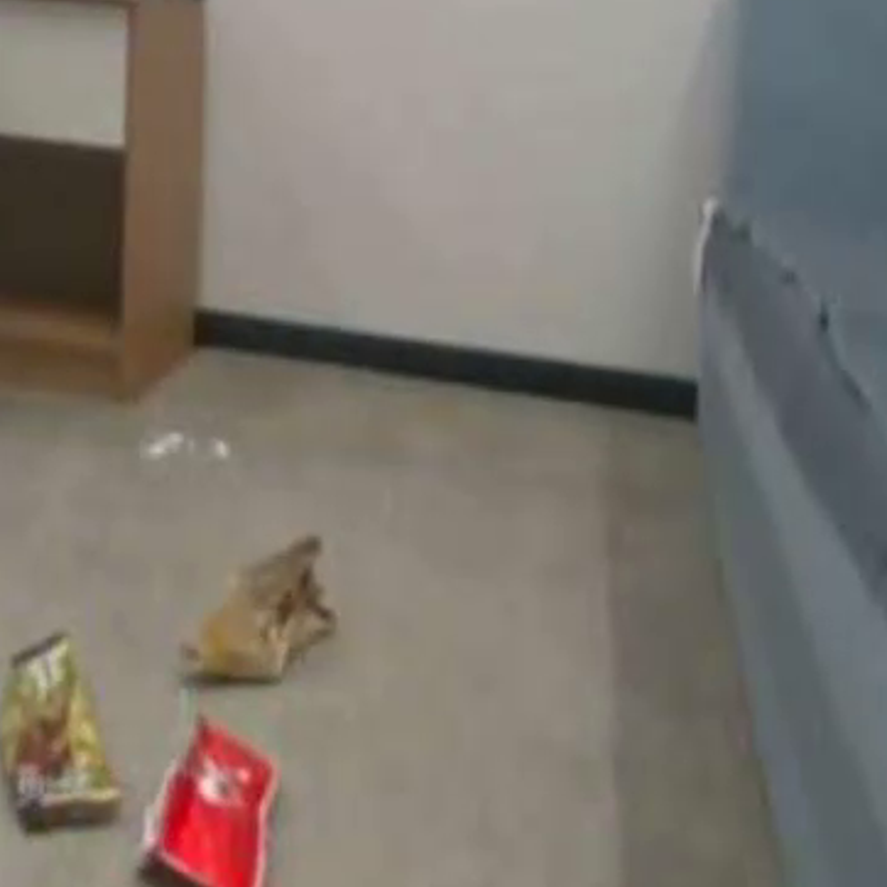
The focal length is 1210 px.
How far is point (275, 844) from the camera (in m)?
0.88
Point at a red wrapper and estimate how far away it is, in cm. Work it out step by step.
Location: (207, 826)
Endpoints: (162, 785), (265, 846)
Size in the image = sqrt((265 - 162)^2 + (846 - 785)^2) = 120 px
True size: about 8.5 cm
Depth = focal length * true size / size in the image = 1210 * 8.5 / 120 = 85.7 cm
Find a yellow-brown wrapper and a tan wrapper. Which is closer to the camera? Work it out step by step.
Yellow-brown wrapper: at (50, 741), depth: about 94.3 cm
Tan wrapper: at (270, 618), depth: about 111.6 cm
Comparison: 94.3 < 111.6
Closer to the camera: yellow-brown wrapper
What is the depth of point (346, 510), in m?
1.46
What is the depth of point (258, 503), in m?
1.46
